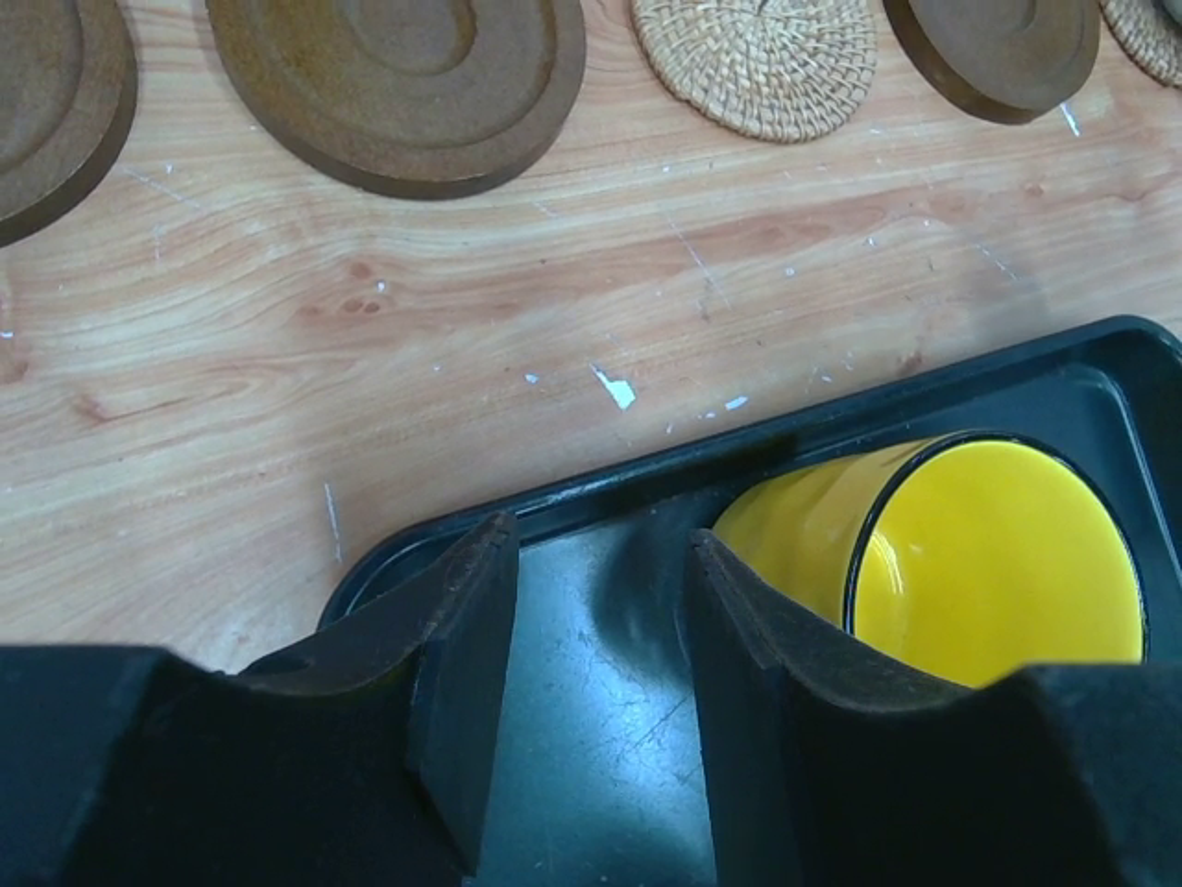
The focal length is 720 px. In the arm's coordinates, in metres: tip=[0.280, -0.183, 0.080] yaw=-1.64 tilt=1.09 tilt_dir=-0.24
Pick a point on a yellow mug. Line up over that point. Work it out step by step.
Yellow mug: pixel (963, 553)
Where the gripper would land: (530, 554)
Error right in the picture ~ 0.125 m
Error up in the picture ~ 0.004 m
Picture right, in the arm's axes = (cos(yaw), sin(yaw)) = (cos(-1.64), sin(-1.64)) = (-0.069, -0.998)
Picture up, in the arm's axes = (-sin(yaw), cos(yaw)) = (0.998, -0.069)
Move = error right * picture right + error up * picture up = 0.125 * (-0.069, -0.998) + 0.004 * (0.998, -0.069) = (-0.005, -0.125) m
Goal = tip + move = (0.280, -0.183) + (-0.005, -0.125) = (0.275, -0.308) m
Distance to move = sqrt((-0.005)**2 + (-0.125)**2) = 0.125 m
Lined up before the move (within 0.02 m)? 0.125 >= 0.02, so no
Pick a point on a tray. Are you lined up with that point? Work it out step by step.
Tray: pixel (597, 802)
Where the gripper would land: (530, 554)
Error right in the picture ~ 0.024 m
Error up in the picture ~ -0.071 m
Picture right, in the arm's axes = (cos(yaw), sin(yaw)) = (cos(-1.64), sin(-1.64)) = (-0.069, -0.998)
Picture up, in the arm's axes = (-sin(yaw), cos(yaw)) = (0.998, -0.069)
Move = error right * picture right + error up * picture up = 0.024 * (-0.069, -0.998) + (-0.071) * (0.998, -0.069) = (-0.073, -0.019) m
Goal = tip + move = (0.280, -0.183) + (-0.073, -0.019) = (0.207, -0.202) m
Distance to move = sqrt((-0.073)**2 + (-0.019)**2) = 0.075 m
Lined up (within 0.02 m)? 0.075 >= 0.02, so no
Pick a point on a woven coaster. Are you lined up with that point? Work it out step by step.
Woven coaster: pixel (778, 69)
Where the gripper would land: (530, 554)
Error right in the picture ~ 0.081 m
Error up in the picture ~ 0.176 m
Picture right, in the arm's axes = (cos(yaw), sin(yaw)) = (cos(-1.64), sin(-1.64)) = (-0.069, -0.998)
Picture up, in the arm's axes = (-sin(yaw), cos(yaw)) = (0.998, -0.069)
Move = error right * picture right + error up * picture up = 0.081 * (-0.069, -0.998) + 0.176 * (0.998, -0.069) = (0.170, -0.093) m
Goal = tip + move = (0.280, -0.183) + (0.170, -0.093) = (0.450, -0.276) m
Distance to move = sqrt(0.170**2 + (-0.093)**2) = 0.194 m
Lined up (within 0.02 m)? 0.194 >= 0.02, so no
